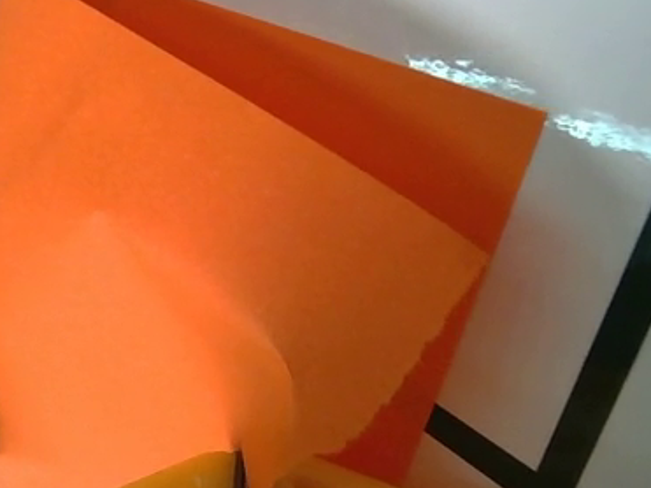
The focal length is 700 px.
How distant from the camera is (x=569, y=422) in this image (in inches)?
2.84

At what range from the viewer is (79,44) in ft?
0.327

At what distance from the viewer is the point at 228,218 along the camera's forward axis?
89 millimetres

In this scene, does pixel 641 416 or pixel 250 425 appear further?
pixel 250 425

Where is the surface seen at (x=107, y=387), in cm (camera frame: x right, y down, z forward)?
(-3.5, 2.3, 11.0)

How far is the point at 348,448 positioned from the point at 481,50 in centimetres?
4.8

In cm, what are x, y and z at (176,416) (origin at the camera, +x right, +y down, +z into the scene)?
(-2.2, 2.6, 10.1)

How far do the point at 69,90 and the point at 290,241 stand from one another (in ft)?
0.150

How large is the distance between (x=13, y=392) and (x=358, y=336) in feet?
0.263

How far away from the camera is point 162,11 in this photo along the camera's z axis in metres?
0.104

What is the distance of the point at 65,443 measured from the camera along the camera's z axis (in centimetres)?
12.0

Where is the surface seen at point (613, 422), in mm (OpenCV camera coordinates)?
(27, 17, 69)

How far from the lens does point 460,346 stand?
80mm

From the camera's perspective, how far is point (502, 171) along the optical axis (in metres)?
0.075

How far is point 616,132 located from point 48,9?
0.269 feet

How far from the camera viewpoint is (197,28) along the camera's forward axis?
0.325 ft

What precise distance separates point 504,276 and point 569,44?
2.4 cm

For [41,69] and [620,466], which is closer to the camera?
[620,466]

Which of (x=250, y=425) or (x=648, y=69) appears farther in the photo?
(x=250, y=425)

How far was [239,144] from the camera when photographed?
3.42 inches
